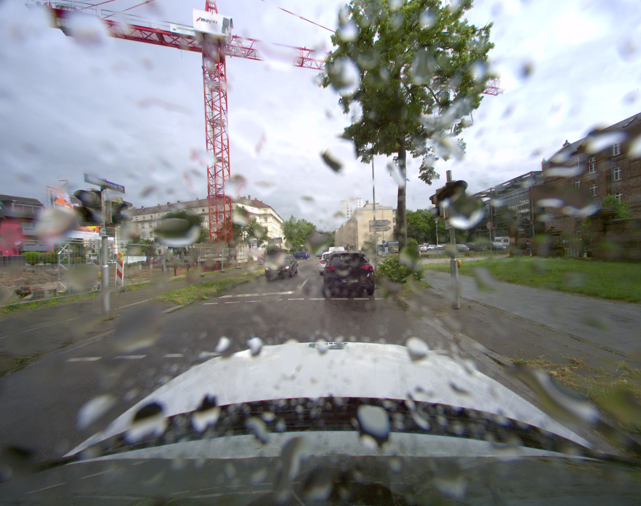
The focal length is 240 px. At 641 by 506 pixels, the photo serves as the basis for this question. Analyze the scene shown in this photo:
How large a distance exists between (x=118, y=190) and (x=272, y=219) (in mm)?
73831

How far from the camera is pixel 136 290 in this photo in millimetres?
10430

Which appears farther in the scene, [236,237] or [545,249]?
[236,237]

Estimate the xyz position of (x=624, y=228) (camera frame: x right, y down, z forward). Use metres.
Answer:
(15.12, -1.15, 12.11)

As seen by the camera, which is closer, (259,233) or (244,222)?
(244,222)

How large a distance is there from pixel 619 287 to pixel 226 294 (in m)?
11.9

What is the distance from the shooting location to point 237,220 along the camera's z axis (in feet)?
128

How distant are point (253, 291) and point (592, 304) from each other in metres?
10.1

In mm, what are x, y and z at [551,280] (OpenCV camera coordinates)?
(7115, 884, 7532)

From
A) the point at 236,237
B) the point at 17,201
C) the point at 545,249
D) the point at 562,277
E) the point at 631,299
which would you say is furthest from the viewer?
the point at 17,201

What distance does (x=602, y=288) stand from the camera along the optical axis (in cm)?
601

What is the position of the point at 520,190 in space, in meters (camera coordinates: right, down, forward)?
(46.73, -14.46, 57.45)

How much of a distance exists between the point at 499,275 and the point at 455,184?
6.22 metres

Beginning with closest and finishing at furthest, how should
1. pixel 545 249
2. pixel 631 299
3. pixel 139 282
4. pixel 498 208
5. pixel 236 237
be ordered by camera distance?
pixel 631 299 < pixel 139 282 < pixel 545 249 < pixel 236 237 < pixel 498 208

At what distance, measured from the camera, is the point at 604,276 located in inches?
296

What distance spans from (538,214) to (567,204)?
7445mm

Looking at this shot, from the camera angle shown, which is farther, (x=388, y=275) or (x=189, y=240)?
(x=189, y=240)

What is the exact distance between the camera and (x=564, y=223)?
4697 centimetres

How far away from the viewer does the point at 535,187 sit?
53.9 m

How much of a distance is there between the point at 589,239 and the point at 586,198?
41688 millimetres

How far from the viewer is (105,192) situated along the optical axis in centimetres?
593

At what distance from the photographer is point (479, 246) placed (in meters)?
35.6

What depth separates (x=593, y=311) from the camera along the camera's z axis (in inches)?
181
